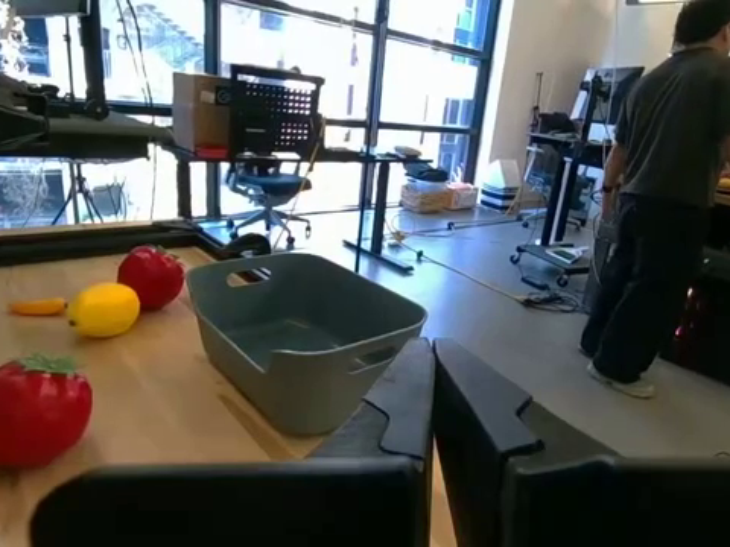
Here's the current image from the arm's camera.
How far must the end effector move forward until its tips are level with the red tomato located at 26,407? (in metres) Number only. 0.145
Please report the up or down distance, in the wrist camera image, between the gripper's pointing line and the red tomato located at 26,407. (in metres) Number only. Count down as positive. 0.120
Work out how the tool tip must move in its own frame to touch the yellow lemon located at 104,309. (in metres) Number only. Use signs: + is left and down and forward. 0.278, 0.135, 0.319
